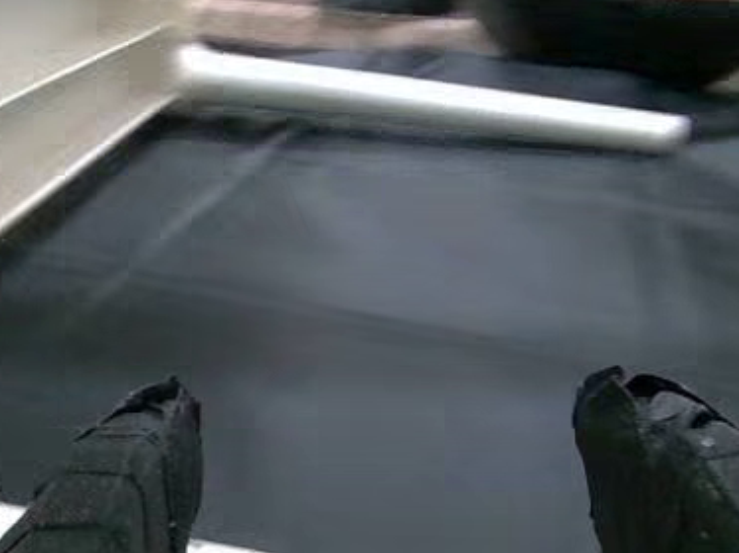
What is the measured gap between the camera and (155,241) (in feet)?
1.223

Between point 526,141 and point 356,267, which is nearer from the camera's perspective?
point 356,267

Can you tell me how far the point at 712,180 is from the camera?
0.501m

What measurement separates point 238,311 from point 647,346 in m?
0.168

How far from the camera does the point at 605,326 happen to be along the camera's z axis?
34.3 centimetres

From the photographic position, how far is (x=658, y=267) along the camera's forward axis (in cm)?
39.8

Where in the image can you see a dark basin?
(672, 10)

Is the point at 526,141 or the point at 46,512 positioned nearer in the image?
the point at 46,512

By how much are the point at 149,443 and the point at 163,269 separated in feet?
0.915

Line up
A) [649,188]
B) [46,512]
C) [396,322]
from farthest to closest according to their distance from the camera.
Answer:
[649,188]
[396,322]
[46,512]

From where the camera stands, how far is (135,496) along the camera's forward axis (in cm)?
7.2

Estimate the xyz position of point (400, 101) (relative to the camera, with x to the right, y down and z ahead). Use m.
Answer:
(0.020, -0.117, 0.552)

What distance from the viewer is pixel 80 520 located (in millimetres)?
68

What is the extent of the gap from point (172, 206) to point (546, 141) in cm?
26.2

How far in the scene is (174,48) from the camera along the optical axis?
0.530 meters

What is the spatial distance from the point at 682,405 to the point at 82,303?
274 mm

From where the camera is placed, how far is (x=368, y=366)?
300 millimetres

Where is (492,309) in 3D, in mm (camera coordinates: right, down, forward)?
(52, 14, 346)
